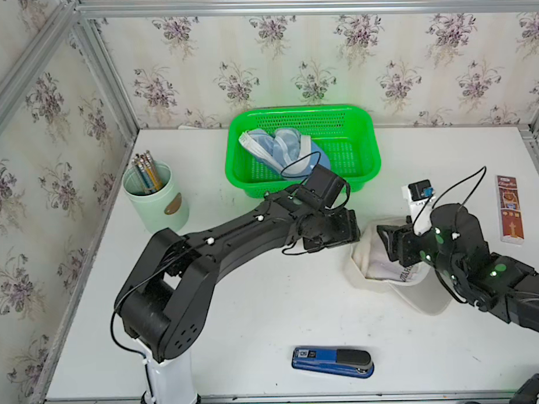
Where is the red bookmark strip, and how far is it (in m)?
(510, 219), 1.022 m
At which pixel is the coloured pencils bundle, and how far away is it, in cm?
(148, 175), 92.2 cm
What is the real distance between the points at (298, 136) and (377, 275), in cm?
43.9
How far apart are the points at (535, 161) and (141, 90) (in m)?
1.10
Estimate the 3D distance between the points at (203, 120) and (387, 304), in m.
0.73
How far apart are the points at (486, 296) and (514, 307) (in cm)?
4.1
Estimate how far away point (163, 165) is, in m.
0.95
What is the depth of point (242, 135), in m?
1.09
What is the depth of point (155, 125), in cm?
124.5
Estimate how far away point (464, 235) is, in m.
0.60
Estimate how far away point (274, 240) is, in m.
0.61
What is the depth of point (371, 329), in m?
0.87
